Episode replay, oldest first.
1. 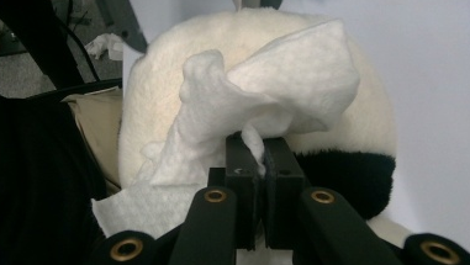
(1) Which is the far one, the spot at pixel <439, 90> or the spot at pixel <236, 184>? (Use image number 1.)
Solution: The spot at pixel <439, 90>
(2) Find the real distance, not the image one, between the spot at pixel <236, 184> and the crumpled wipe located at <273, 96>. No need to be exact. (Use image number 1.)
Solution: 3 cm
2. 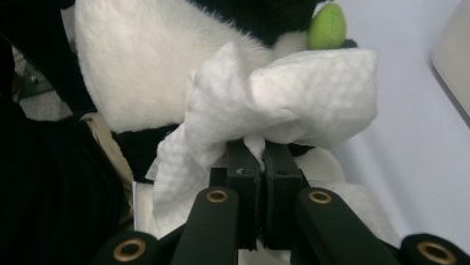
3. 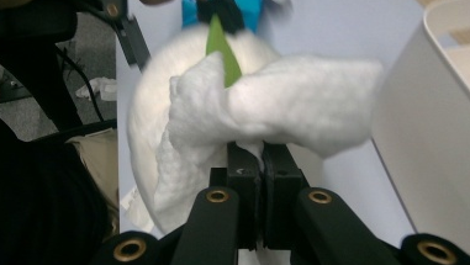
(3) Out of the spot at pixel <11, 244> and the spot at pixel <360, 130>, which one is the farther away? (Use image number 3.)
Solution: The spot at pixel <11, 244>
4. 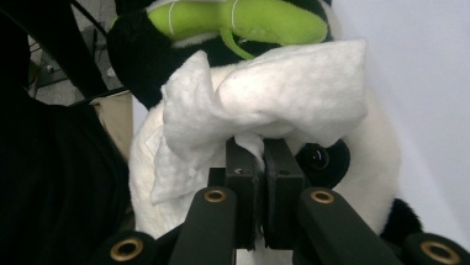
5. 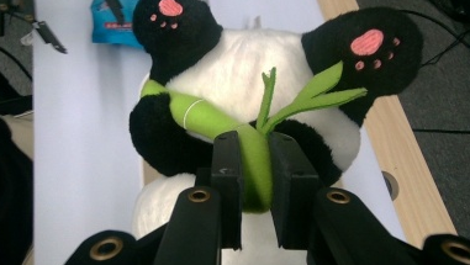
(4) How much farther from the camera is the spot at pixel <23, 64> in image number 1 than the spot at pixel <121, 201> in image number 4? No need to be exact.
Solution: 76 cm
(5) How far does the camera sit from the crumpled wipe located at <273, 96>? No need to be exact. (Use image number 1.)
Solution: 9 cm
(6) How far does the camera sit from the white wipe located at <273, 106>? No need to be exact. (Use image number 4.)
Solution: 8 cm
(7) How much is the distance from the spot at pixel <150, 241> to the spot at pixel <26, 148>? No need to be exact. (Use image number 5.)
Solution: 56 cm
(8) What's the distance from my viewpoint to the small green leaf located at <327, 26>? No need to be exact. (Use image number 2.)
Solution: 9 cm
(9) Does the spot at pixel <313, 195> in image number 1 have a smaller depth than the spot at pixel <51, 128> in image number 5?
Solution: Yes
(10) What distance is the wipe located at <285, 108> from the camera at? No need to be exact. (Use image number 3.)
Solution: 8 cm
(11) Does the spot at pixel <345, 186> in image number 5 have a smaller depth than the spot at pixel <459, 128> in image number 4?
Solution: No
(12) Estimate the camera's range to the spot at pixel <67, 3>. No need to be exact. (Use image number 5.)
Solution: 46 cm
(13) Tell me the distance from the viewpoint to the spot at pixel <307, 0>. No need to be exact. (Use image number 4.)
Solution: 13 cm
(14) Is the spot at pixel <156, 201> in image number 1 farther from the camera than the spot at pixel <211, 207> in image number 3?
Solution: Yes
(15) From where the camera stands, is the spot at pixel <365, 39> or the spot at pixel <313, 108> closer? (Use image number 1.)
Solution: The spot at pixel <313, 108>
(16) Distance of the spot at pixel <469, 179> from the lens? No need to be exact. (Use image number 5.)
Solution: 124 cm
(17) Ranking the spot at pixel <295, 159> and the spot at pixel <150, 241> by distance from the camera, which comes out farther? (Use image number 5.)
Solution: The spot at pixel <295, 159>
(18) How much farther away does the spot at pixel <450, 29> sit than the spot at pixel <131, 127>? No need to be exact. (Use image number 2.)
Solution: 9 cm
